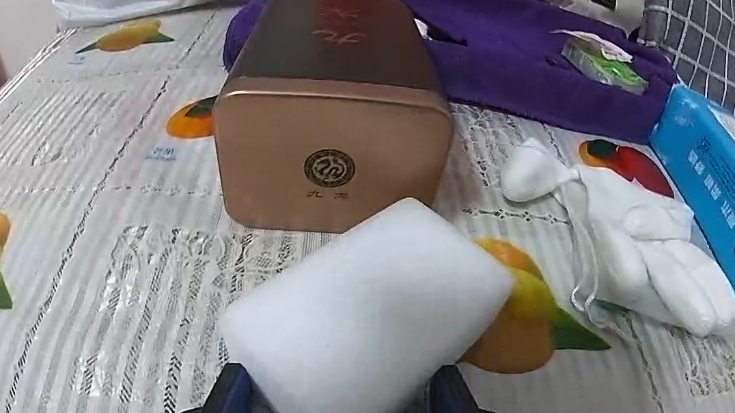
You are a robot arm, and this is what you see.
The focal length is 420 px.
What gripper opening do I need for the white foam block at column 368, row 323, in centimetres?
Looks like 5.0 centimetres.
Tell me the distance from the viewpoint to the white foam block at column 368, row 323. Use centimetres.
About 11.5 centimetres from the camera.
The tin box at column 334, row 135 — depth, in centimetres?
The camera is 13.3 centimetres from the tin box at column 334, row 135.
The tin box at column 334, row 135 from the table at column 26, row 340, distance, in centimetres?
Best guess: 13.7 centimetres.
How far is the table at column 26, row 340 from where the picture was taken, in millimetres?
126 millimetres, roughly.
